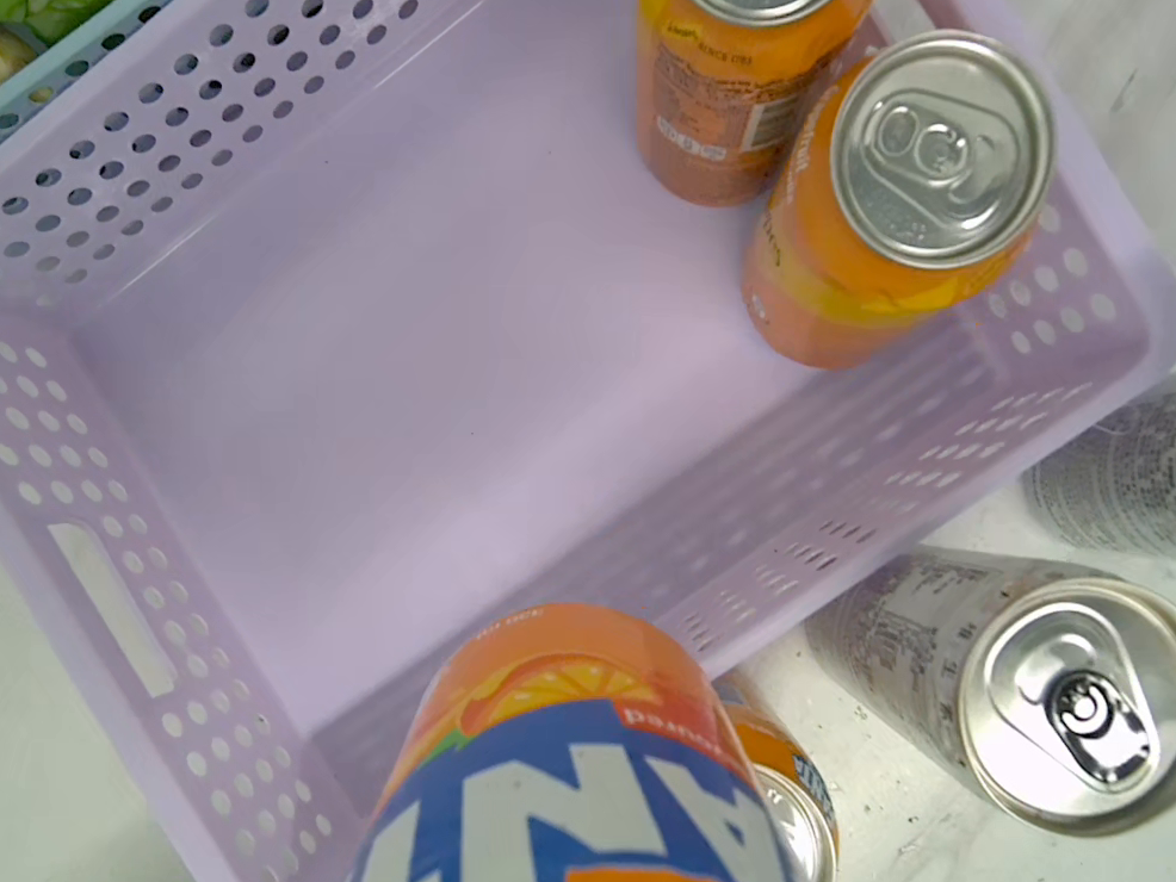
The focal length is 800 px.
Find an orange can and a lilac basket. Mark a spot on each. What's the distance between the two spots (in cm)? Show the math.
Orange can: at (907, 202), depth ~ 19.8 cm
Lilac basket: at (334, 371), depth ~ 32.4 cm
Difference across the image ~ 17.0 cm
Depth difference = 32.4 - 19.8 = 12.6 cm
Total distance = sqrt(difference across the image**2 + depth difference**2) = sqrt(17.0**2 + 12.6**2) = 21.2 cm
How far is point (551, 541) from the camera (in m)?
0.32
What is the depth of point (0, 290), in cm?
29.5
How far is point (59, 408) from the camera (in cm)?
31.1
